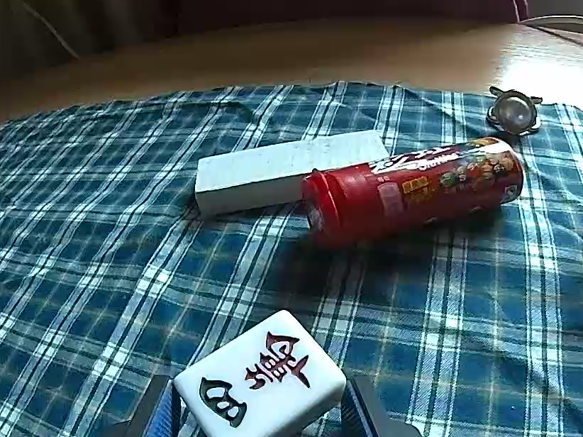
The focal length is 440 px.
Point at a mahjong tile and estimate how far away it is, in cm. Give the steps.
Location: (260, 398)
Edges: (201, 428), (321, 347)
Size in pixels = sqrt((321 - 201)**2 + (428 - 347)**2) = 145 px
True size ~ 3.8 cm
Distance from the camera = focal length * true size / size in pixels = 440 * 3.8 / 145 = 11.5 cm
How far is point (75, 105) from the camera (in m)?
0.365
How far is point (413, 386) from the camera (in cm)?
13.0
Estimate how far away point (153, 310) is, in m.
0.171
